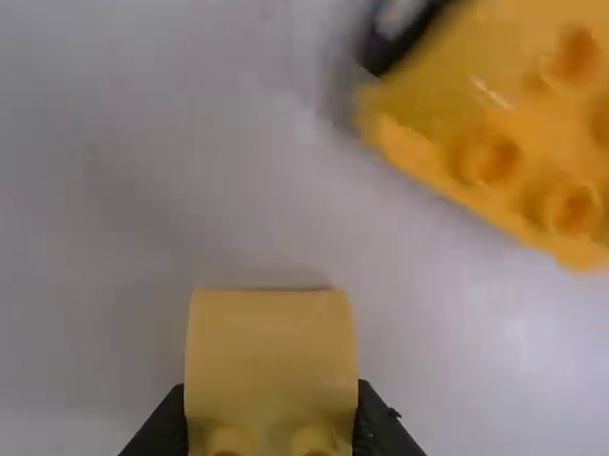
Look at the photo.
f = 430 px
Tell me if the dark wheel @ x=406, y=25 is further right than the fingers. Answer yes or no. yes
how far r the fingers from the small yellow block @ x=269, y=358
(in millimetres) It measures 26 mm.
